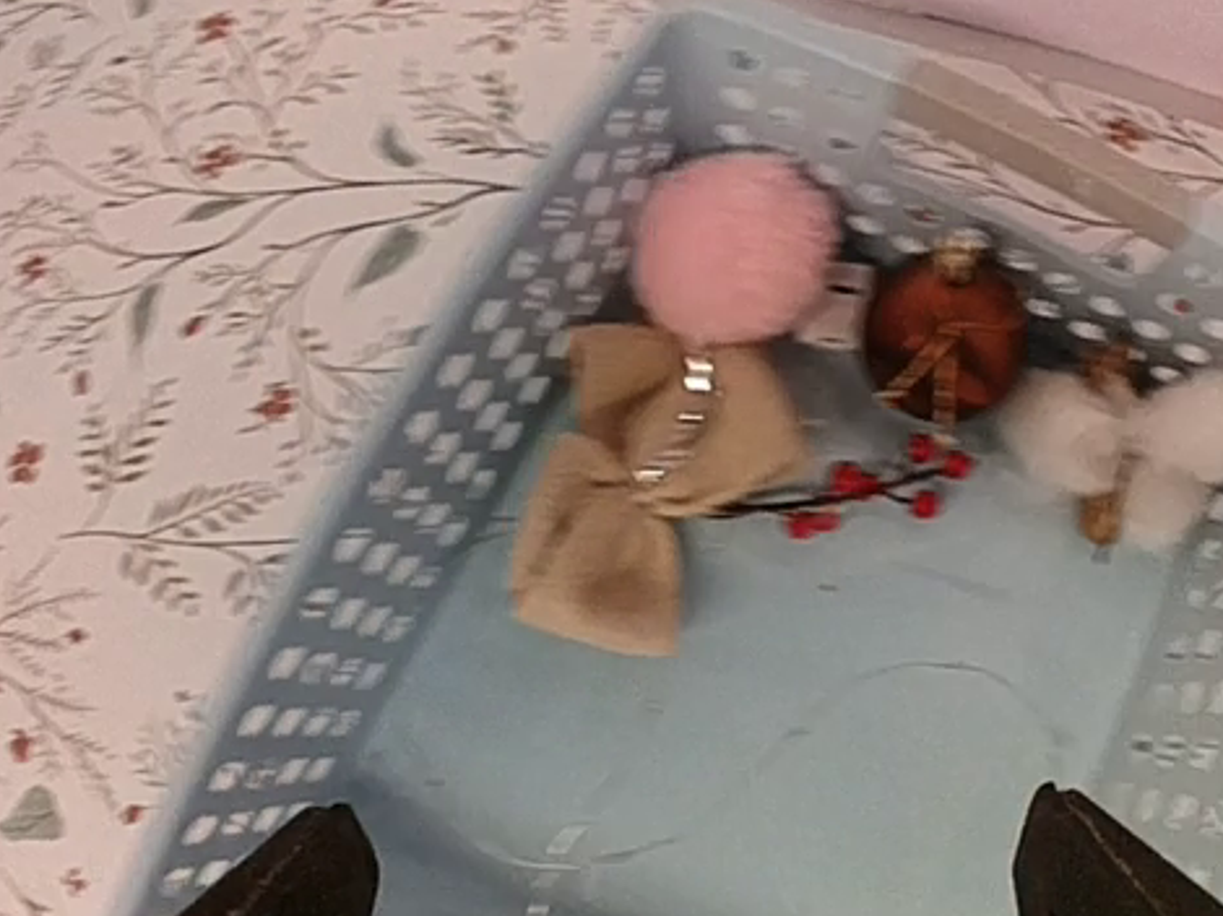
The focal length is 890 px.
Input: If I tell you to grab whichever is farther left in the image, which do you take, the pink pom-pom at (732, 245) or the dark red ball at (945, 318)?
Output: the pink pom-pom
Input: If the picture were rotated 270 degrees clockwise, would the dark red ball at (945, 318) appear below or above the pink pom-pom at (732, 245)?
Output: above
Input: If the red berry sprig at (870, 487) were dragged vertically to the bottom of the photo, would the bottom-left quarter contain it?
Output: no
